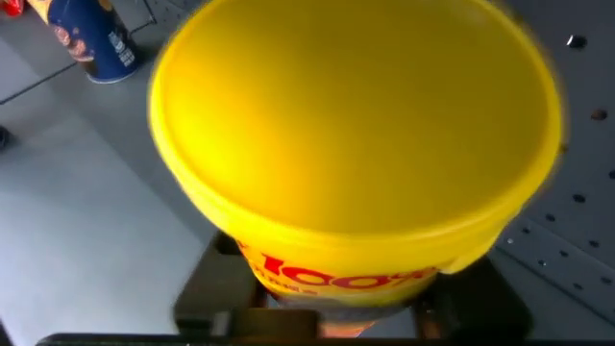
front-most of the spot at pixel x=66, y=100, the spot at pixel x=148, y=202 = the spot at pixel x=148, y=202
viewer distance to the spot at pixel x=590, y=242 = 19.3 centimetres
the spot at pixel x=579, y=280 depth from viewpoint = 21.2 centimetres
